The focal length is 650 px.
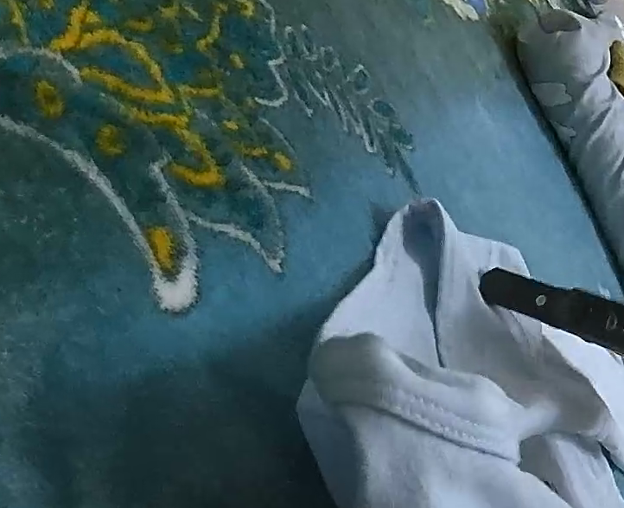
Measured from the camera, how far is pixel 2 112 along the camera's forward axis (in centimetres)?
14.2

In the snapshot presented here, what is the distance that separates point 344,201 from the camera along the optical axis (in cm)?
24.9

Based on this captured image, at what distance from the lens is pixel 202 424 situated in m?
0.153

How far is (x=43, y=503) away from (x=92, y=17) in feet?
0.441

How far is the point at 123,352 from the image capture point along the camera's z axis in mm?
144

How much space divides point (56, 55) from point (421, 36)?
0.999ft

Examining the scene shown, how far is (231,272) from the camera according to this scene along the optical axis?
0.183 metres

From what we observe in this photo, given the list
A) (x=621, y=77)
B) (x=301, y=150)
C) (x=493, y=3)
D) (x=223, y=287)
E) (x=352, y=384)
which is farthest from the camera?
(x=621, y=77)

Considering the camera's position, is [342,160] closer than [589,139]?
Yes

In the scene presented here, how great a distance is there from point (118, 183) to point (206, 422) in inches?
2.56

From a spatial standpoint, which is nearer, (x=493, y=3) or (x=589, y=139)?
(x=589, y=139)

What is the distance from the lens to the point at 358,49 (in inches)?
12.72

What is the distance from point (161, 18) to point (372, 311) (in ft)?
0.406

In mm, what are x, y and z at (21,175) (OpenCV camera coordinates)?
(-69, -21, 141)

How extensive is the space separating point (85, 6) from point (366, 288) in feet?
0.438

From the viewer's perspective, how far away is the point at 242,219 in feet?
0.643

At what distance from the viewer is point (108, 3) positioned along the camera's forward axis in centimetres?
18.6

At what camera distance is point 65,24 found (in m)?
0.168

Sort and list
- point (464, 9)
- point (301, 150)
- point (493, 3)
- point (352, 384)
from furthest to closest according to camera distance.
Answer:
point (493, 3), point (464, 9), point (301, 150), point (352, 384)

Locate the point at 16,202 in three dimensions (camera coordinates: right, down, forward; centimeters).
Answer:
(-6.8, -1.4, 13.7)

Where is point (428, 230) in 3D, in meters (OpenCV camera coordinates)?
(0.046, -0.010, 0.259)

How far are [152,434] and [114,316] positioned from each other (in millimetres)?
29
